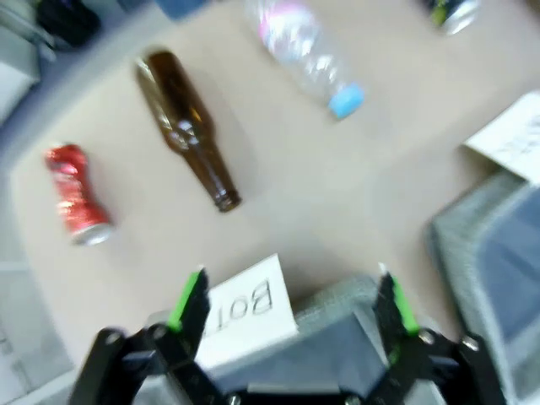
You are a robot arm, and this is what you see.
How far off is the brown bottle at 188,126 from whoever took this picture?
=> The distance from the camera to the brown bottle at 188,126 is 283 millimeters.
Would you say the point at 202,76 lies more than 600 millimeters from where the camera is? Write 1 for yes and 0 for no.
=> 0
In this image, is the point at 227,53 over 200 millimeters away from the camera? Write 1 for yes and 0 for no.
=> 1
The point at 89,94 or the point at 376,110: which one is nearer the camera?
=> Comparing the point at 89,94 and the point at 376,110, the smaller distance from the camera belongs to the point at 376,110.
